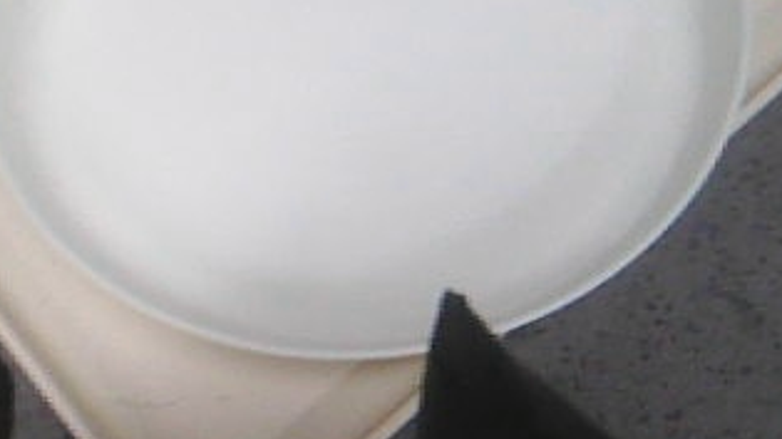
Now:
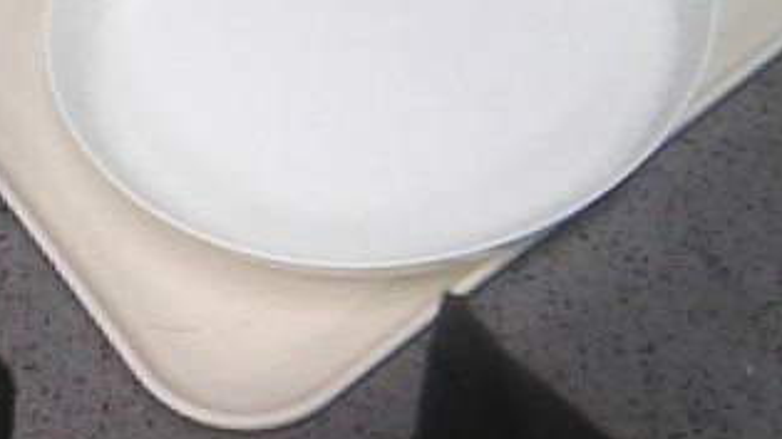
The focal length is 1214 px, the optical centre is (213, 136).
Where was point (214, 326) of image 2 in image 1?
[188, 403]
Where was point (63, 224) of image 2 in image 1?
[9, 284]
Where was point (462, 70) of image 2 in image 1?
[456, 85]
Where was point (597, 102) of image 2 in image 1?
[610, 124]
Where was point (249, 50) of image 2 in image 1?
[211, 66]
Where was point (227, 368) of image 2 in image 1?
out of view
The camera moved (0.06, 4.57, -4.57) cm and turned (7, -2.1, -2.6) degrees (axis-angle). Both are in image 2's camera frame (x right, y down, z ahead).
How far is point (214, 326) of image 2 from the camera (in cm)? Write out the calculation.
Same point in image 1: (188, 403)
Lens distortion: small
Corrected for the turn = (188, 403) rotated by (-7, 2.1, 2.6) degrees = (216, 563)
Parallax in y = 563 - 326 = 237 px
Pixels from centre = 563 - 136 = 427 px
Depth = (focal length * move down - pixels from centre * move ahead) / parallax = (1214 * 4.57 - 427 * (-4.57)) / 237 = (5547.98 - (-1951.39)) / 237 = 7499.37 / 237 = 31.6 cm
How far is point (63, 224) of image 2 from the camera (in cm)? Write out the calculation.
Same point in image 1: (9, 284)
Lens distortion: small
Corrected for the turn = (9, 284) rotated by (-7, 2.1, 2.6) degrees = (41, 428)
Parallax in y = 428 - 224 = 204 px
Pixels from centre = 428 - 136 = 292 px
Depth = (focal length * move down - pixels from centre * move ahead) / parallax = (1214 * 4.57 - 292 * (-4.57)) / 204 = (5547.98 - (-1334.44)) / 204 = 6882.42 / 204 = 33.7 cm
